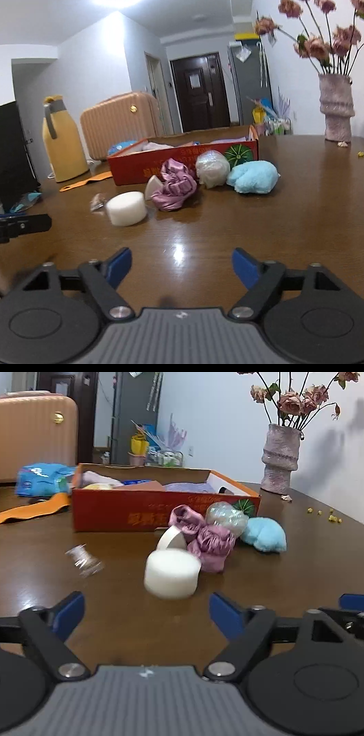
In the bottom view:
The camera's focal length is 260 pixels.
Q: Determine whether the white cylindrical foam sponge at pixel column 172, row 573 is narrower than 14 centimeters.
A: yep
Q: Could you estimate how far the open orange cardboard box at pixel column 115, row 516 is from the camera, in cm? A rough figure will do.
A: 39 centimeters
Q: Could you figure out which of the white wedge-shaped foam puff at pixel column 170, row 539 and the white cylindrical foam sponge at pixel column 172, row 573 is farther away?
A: the white wedge-shaped foam puff
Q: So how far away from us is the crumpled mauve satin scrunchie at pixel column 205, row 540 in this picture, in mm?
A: 330 millimeters
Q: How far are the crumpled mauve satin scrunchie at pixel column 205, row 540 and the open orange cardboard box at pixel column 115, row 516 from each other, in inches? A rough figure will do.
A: 6 inches
